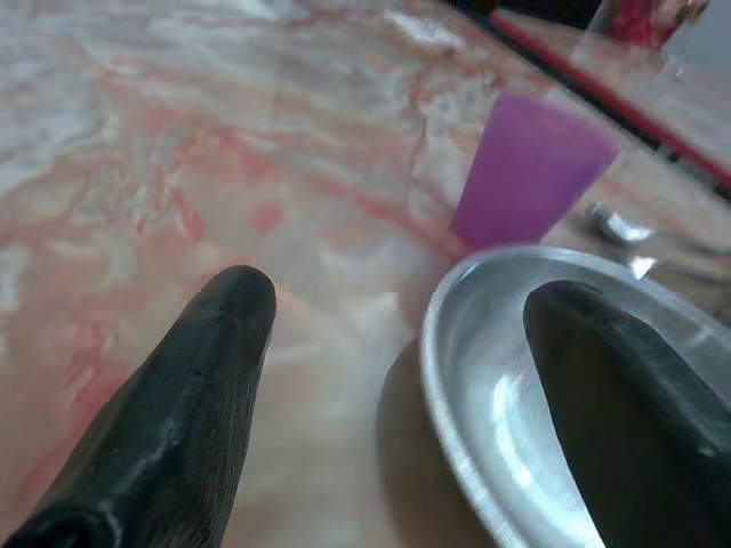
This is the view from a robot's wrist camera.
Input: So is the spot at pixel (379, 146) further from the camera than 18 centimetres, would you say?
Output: Yes.
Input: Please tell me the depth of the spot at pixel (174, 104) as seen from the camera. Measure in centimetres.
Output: 32.2
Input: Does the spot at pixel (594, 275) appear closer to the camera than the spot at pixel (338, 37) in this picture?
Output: Yes.
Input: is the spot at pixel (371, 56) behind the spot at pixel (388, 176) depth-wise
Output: Yes.
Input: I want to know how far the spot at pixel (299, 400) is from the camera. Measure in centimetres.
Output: 18.5
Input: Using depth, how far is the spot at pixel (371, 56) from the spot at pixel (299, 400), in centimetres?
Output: 44.8
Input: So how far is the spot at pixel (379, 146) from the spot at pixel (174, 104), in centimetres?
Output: 15.2
